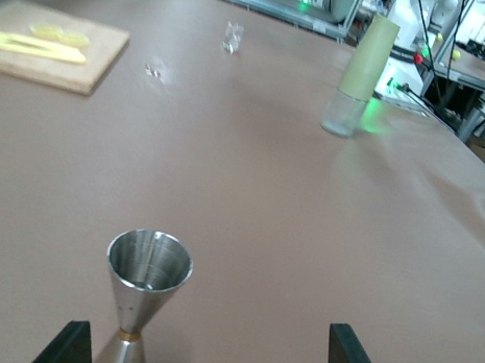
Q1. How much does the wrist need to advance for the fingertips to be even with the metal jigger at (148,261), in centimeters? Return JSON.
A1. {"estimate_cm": 8.0}

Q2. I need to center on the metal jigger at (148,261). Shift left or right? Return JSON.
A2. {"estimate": "left"}

